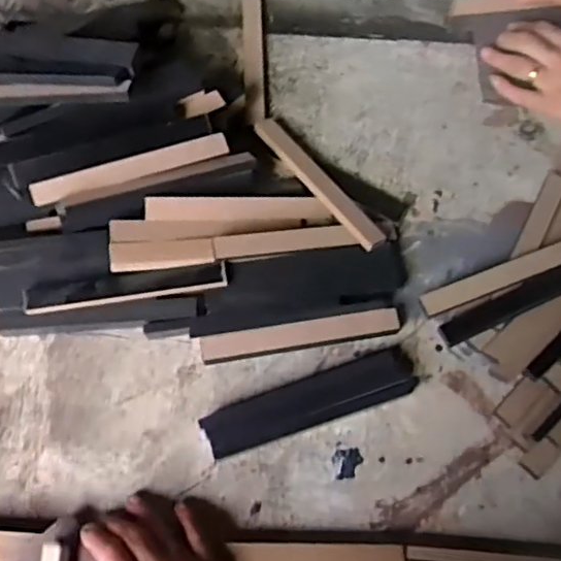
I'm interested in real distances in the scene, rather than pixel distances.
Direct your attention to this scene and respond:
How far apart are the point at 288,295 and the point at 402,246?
126mm

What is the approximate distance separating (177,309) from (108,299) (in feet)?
0.200

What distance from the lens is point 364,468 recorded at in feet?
1.759

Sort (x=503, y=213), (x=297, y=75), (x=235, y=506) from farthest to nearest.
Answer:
(x=297, y=75) → (x=503, y=213) → (x=235, y=506)

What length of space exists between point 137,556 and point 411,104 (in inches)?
19.50

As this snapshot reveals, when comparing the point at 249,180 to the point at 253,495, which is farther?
the point at 249,180

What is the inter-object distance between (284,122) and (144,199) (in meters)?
0.184

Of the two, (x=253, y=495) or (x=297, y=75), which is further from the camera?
(x=297, y=75)

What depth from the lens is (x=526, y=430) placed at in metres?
0.529

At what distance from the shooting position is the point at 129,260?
0.549 metres

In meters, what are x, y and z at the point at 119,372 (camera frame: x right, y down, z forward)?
(-0.142, 0.082, 0.561)

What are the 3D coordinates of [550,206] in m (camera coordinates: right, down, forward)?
(0.254, -0.069, 0.588)

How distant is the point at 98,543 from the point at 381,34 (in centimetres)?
57.0

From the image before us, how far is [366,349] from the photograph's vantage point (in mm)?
564

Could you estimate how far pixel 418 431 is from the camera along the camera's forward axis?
0.544 m

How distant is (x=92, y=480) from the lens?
53.0 cm

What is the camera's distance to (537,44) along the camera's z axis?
63.4cm

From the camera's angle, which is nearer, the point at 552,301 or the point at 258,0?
the point at 552,301

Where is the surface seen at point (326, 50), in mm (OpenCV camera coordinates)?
(50, -250, 686)

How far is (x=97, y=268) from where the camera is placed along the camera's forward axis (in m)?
0.555

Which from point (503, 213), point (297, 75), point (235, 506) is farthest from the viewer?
point (297, 75)

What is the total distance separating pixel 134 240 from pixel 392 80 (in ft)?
1.065

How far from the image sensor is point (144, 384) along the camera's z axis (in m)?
0.560
